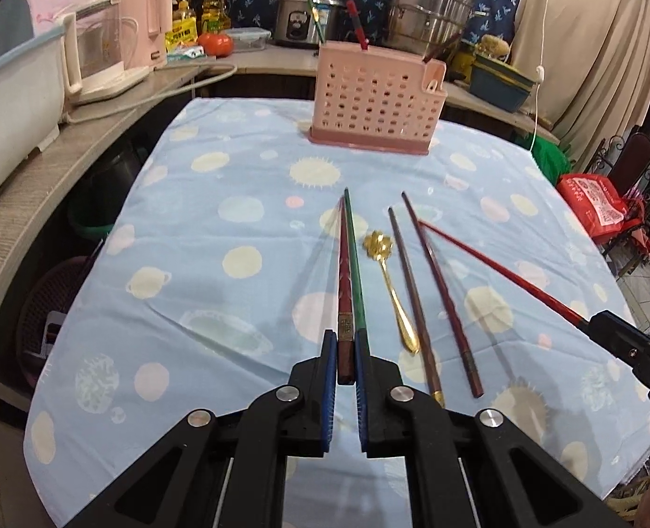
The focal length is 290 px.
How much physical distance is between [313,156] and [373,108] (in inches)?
4.14

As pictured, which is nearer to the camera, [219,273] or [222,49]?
[219,273]

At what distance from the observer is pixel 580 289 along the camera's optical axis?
262mm

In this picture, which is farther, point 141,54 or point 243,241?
point 141,54

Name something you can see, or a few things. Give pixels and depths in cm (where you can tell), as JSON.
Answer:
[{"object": "bench", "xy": [203, 248], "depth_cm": 24.6}, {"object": "dark red chopstick", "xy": [344, 295]}]

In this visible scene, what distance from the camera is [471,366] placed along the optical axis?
7.62 inches

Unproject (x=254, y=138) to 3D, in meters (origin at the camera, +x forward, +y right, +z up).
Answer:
(0.382, -0.104, 0.180)

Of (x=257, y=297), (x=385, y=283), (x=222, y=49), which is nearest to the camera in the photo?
(x=257, y=297)

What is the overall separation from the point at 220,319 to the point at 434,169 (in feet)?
1.11

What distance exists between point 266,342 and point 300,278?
2.47 inches

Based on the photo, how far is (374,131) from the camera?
1.222 ft

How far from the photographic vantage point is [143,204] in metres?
0.28

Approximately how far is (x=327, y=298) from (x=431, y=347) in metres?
0.09

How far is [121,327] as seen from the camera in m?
0.19

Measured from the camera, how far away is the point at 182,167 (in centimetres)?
32.7

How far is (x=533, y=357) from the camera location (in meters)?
0.20

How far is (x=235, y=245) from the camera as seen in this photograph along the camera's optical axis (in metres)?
0.25

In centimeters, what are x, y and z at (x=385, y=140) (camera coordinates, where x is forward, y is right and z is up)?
(38.3, 8.5, 17.8)
